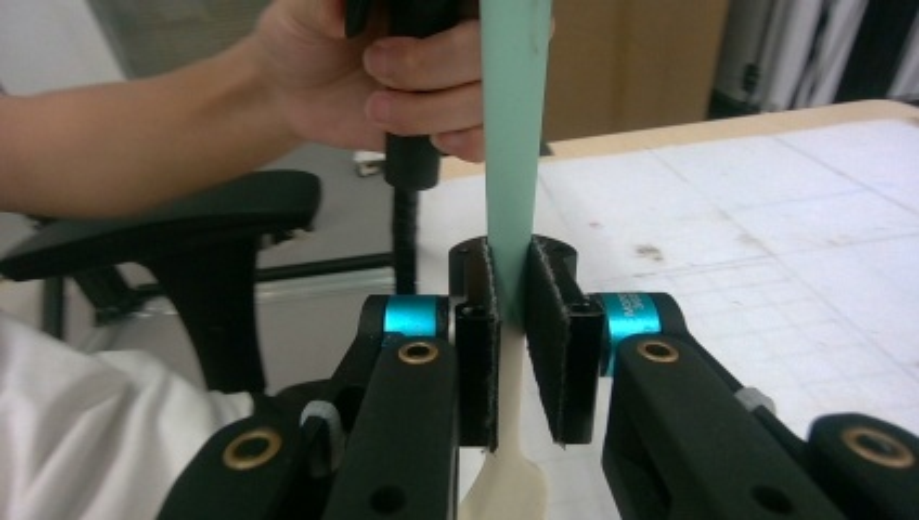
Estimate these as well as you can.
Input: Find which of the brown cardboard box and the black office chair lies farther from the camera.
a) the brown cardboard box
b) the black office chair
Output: a) the brown cardboard box
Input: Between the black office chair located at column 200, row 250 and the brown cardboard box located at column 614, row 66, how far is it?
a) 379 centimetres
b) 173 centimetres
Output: b) 173 centimetres
